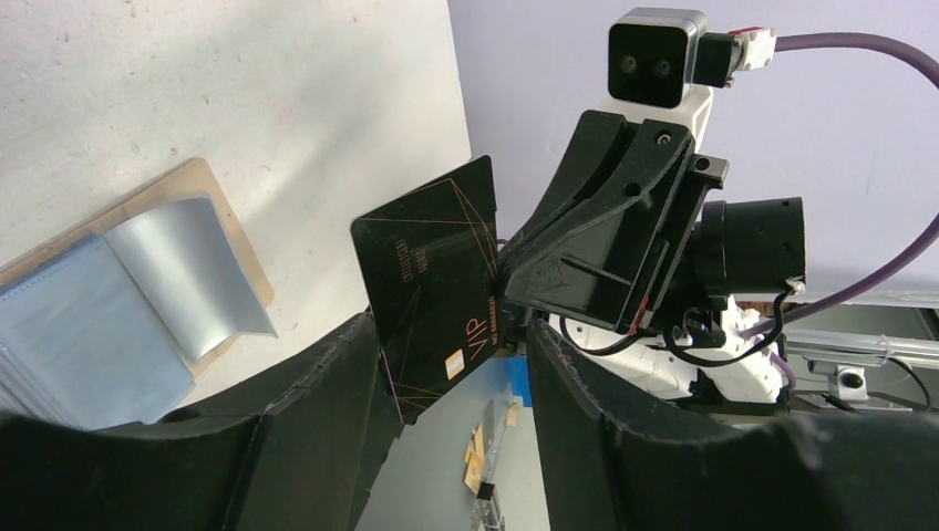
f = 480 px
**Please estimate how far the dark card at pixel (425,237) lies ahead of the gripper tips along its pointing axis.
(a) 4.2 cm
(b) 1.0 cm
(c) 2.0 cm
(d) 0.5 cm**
c

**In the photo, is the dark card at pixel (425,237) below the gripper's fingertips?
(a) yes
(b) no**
b

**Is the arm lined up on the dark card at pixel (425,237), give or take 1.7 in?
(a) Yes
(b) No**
a

